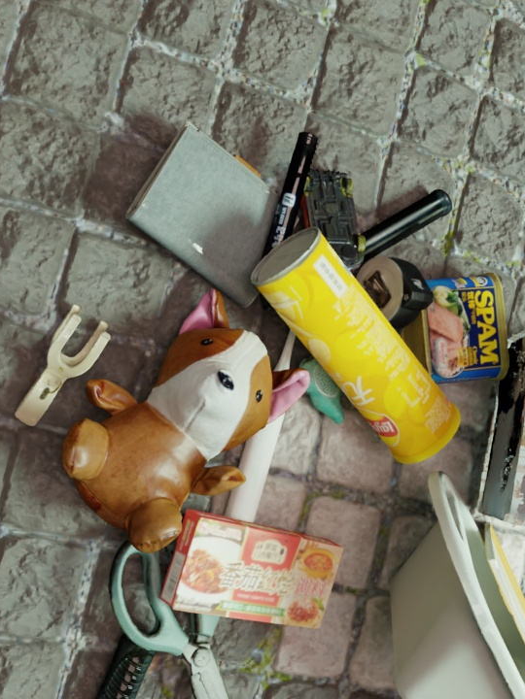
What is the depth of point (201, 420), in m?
0.638
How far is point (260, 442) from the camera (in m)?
0.760
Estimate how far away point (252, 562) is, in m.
0.730
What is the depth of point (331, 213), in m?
0.766
